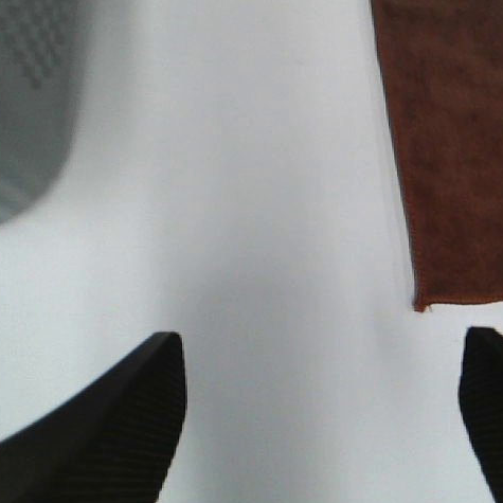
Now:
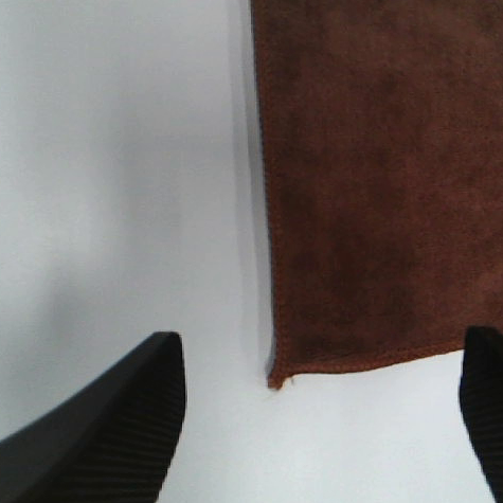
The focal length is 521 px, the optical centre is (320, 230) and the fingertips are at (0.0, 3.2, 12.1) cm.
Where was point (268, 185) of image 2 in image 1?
[401, 181]
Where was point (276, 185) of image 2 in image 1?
[407, 181]
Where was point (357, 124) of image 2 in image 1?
[455, 142]
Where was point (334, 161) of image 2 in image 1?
[442, 165]
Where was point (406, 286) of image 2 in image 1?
out of view
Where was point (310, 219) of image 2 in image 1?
[431, 201]
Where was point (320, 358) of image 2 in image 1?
[448, 293]
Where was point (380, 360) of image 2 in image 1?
[492, 297]
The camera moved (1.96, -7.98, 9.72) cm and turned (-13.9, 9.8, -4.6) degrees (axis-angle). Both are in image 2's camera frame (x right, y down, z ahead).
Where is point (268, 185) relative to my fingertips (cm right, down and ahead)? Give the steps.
Same point in image 1: (401, 181)
Lens distortion: small
Without the rotation = (401, 181) rotated by (13.9, -9.8, 4.6) degrees = (322, 53)
Shift in y = 53 − 185 = -132 px
Pixels from centre = 53 − 230 = -177 px
Depth = (focal length × move down − pixels from centre × move ahead) ÷ shift = (521 × (-7.98) − (-177) × 9.72) ÷ (-132) = (-4157.58 − (-1720.44)) ÷ (-132) = -2437.14 ÷ (-132) = 18.5 cm
Right of the camera = (x − centre x) × depth ÷ focal length = (268 − 320) × 18.5 ÷ 521 = -1.8 cm
Down from the camera = (y − centre y) × depth ÷ focal length = (185 − 230) × 18.5 ÷ 521 = -1.6 cm
Offset = (right, down, depth) − fingertips = (-1.8, -1.6, 18.5) − (0.0, 3.2, 12.1) = (-1.8, -4.8, 6.4) cm
Is that point where the fingertips would close? no
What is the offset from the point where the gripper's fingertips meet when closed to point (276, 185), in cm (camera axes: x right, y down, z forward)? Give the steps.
Same point in image 1: (407, 181)
Lens distortion: small
Without the rotation = (407, 181) rotated by (13.9, -9.8, 4.6) degrees = (328, 53)
Shift in y = 53 − 185 = -132 px
Pixels from centre = 53 − 230 = -177 px
Depth = (focal length × move down − pixels from centre × move ahead) ÷ shift = (521 × (-7.98) − (-177) × 9.72) ÷ (-132) = (-4157.58 − (-1720.44)) ÷ (-132) = -2437.14 ÷ (-132) = 18.5 cm
Right of the camera = (x − centre x) × depth ÷ focal length = (276 − 320) × 18.5 ÷ 521 = -1.6 cm
Down from the camera = (y − centre y) × depth ÷ focal length = (185 − 230) × 18.5 ÷ 521 = -1.6 cm
Offset = (right, down, depth) − fingertips = (-1.6, -1.6, 18.5) − (0.0, 3.2, 12.1) = (-1.6, -4.8, 6.4) cm
Is that point where the fingertips would close? no
